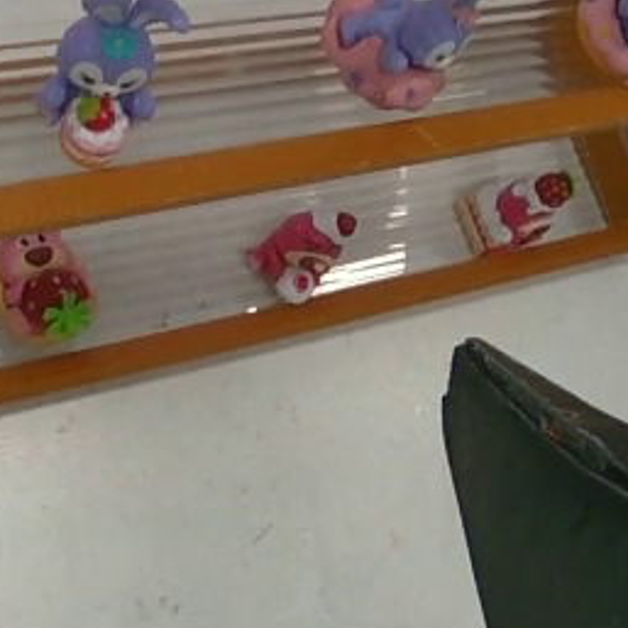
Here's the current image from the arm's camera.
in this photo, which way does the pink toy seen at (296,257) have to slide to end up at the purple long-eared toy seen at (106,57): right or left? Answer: left
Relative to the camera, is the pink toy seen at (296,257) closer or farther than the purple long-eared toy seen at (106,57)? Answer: farther
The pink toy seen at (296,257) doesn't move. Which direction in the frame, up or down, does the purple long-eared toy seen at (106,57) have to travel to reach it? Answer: down
